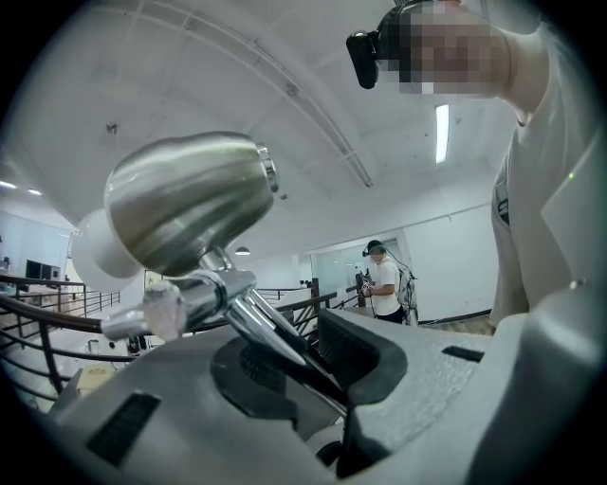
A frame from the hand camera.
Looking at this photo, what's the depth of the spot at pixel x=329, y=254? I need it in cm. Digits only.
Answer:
596.3
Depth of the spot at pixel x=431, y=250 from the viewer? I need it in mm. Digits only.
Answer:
2971
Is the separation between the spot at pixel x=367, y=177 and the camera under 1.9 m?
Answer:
no
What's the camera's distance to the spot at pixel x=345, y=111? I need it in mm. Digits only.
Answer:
1639
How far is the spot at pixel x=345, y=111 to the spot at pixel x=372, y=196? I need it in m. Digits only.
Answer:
2.308
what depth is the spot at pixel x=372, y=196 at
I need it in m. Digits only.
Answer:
3.480
